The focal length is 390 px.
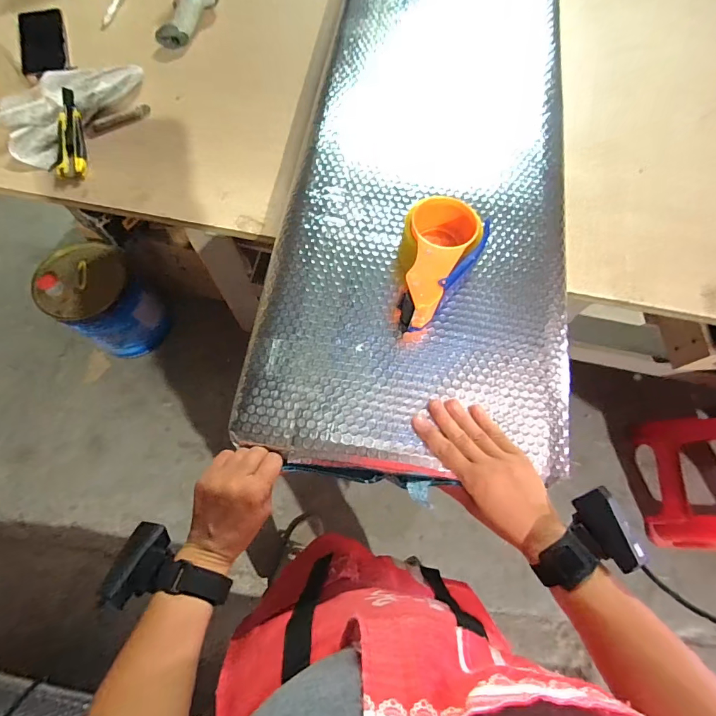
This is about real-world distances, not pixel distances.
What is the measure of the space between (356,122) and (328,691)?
0.653 metres

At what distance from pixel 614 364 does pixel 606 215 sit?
0.675 metres

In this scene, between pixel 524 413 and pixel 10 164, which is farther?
pixel 10 164

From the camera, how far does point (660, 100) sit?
0.719m

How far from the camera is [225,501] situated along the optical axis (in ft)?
1.262

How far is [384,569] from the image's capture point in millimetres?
538

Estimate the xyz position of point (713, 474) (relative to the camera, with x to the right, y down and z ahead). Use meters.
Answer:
(1.255, 0.412, 1.384)

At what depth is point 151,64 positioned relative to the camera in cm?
70.7

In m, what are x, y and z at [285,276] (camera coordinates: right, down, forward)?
(-0.091, -0.103, 0.499)

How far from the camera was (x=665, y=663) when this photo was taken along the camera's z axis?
0.316 metres

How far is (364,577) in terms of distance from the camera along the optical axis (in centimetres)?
50.0

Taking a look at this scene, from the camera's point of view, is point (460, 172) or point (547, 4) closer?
point (460, 172)

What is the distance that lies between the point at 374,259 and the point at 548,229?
0.246m

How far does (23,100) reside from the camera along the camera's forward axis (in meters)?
0.622

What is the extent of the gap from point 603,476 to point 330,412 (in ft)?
4.271

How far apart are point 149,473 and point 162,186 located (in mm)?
907

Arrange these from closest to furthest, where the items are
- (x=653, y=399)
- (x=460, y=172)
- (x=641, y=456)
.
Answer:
(x=460, y=172)
(x=641, y=456)
(x=653, y=399)

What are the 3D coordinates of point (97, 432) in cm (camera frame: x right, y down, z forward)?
(-86.1, 24.5, 131.3)

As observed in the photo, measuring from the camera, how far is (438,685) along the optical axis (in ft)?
0.806

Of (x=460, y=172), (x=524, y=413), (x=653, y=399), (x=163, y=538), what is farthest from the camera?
(x=653, y=399)

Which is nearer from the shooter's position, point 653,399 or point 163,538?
point 163,538

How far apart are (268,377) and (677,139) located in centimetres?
81.2

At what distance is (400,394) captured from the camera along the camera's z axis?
0.441 m
